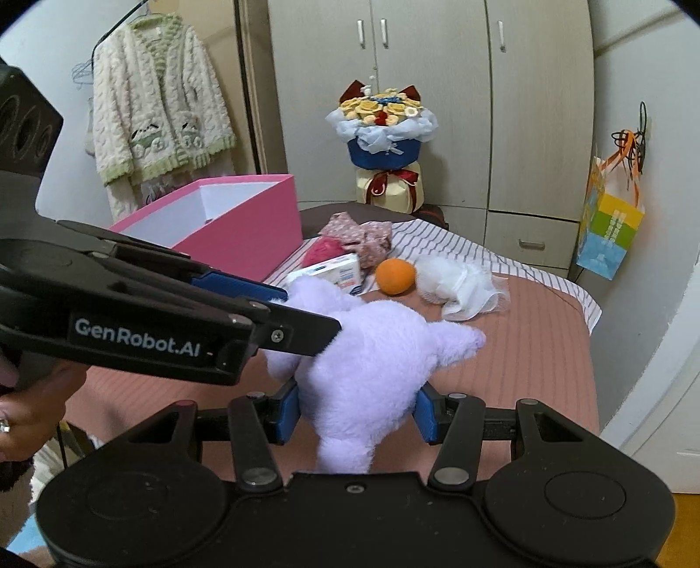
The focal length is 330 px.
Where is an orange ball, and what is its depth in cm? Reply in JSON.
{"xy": [394, 275], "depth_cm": 35.1}
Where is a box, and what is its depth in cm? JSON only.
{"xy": [239, 225], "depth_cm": 34.5}
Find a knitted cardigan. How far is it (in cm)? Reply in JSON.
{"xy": [161, 117], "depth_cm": 83.4}
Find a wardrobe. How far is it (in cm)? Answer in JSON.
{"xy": [504, 71], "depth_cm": 69.8}
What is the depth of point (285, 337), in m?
0.121
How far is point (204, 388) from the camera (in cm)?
27.0
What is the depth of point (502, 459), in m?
0.198
